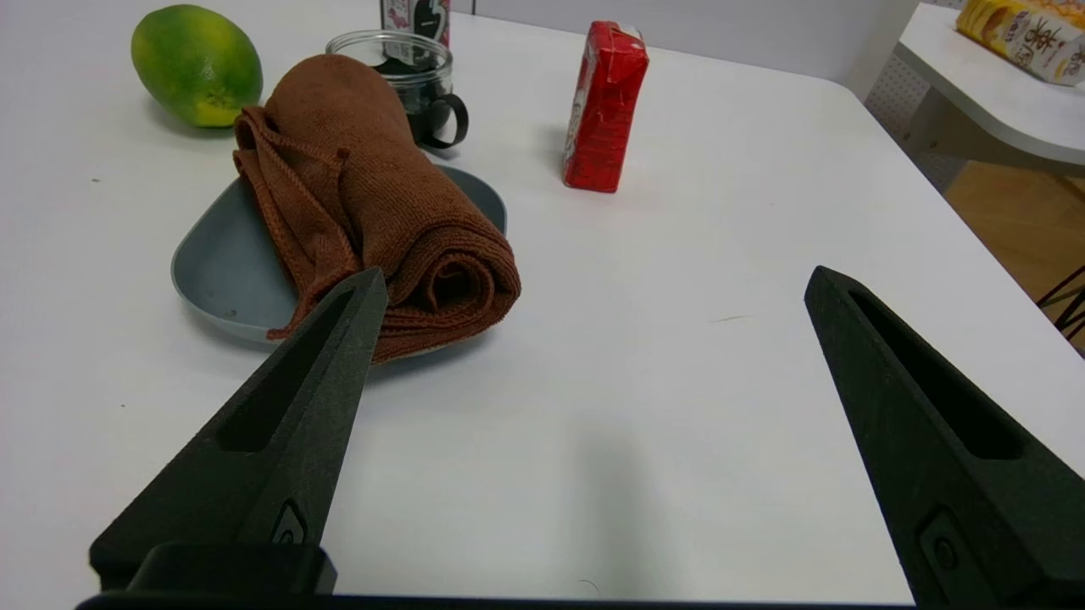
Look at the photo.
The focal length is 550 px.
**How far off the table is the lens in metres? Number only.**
0.185

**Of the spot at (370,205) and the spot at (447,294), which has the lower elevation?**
spot at (447,294)

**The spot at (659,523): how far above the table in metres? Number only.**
0.000

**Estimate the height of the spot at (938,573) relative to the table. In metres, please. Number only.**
0.116

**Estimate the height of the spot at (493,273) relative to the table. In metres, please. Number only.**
0.051

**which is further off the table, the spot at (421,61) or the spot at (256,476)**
spot at (256,476)

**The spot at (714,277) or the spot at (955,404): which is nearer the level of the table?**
spot at (714,277)

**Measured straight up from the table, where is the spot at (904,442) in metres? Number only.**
0.122

